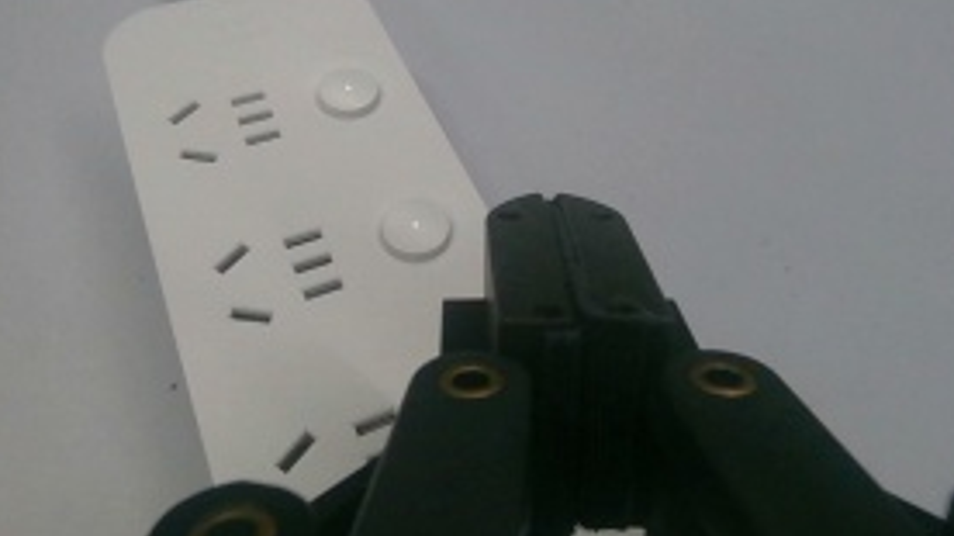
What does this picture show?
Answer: A closed black gripper is held over a white power strip with slotted sockets and round white buttons, lying on a plain pale surface.
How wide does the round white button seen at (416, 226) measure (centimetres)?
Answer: about 1.4 centimetres
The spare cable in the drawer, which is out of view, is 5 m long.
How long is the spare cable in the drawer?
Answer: The spare cable in the drawer is 5 m long.
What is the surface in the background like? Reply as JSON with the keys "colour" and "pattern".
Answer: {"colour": "pale grey", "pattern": "plain"}
